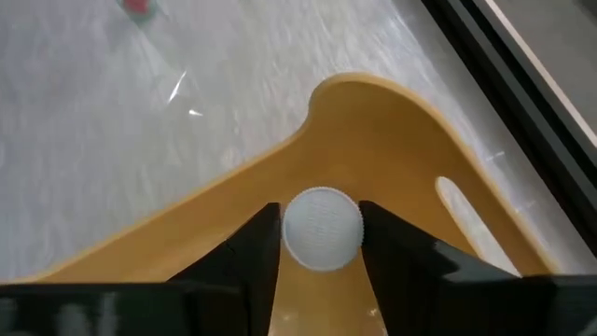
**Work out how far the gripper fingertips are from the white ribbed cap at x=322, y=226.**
16 mm

